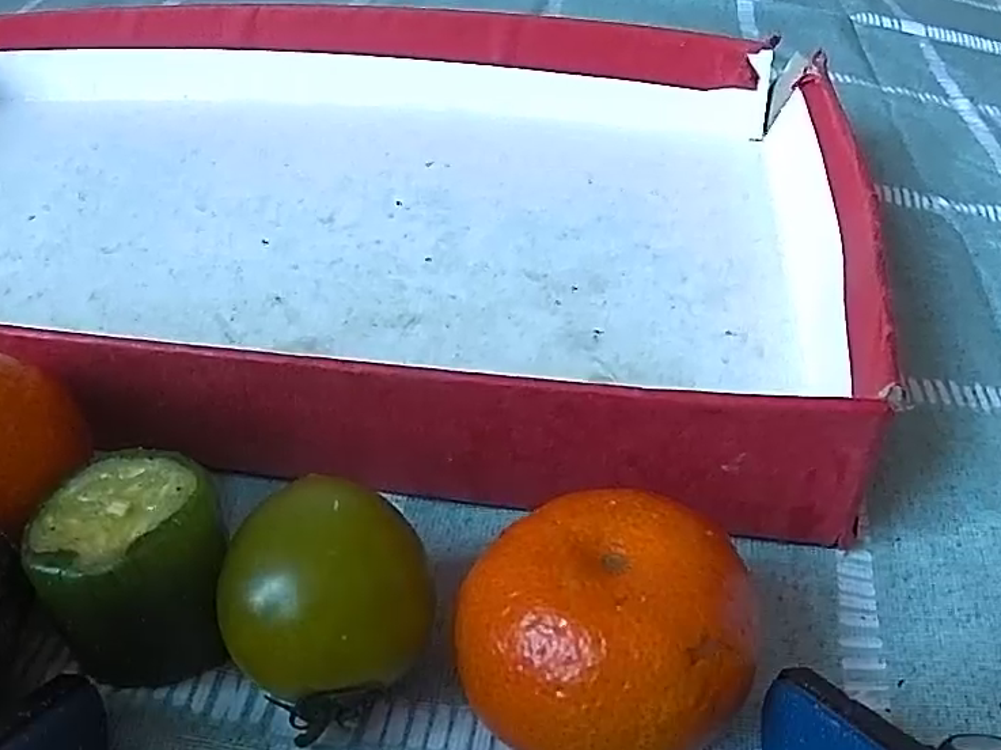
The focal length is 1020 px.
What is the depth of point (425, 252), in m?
0.260
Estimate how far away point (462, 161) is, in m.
0.296
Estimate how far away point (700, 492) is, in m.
0.175
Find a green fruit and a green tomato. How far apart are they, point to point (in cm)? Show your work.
Green fruit: at (125, 546), depth ~ 14.2 cm
Green tomato: at (322, 602), depth ~ 14.0 cm
Gap across the image ~ 3.0 cm
Depth gap = 14.2 - 14.0 = 0.2 cm
Straight-line distance = sqrt(gap across the image**2 + depth gap**2) = sqrt(3.0**2 + 0.2**2) = 3.0 cm
